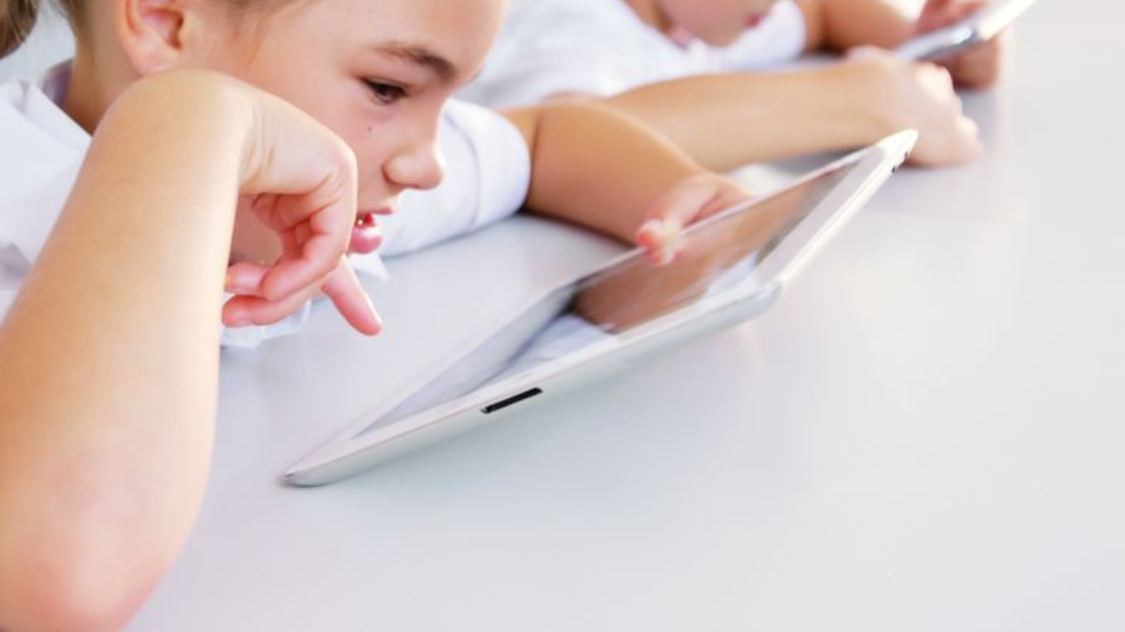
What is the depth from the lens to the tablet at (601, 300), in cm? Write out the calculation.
Opposite edges: (296, 463), (860, 208)
True size across the line of sight ≈ 27.4 cm
Size in pixels = sqrt((860 - 296)^2 + (463 - 208)^2) = 619 px
Focal length ≈ 1310 px
Distance = focal length * true size / size in pixels = 1310 * 27.4 / 619 = 58.0 cm
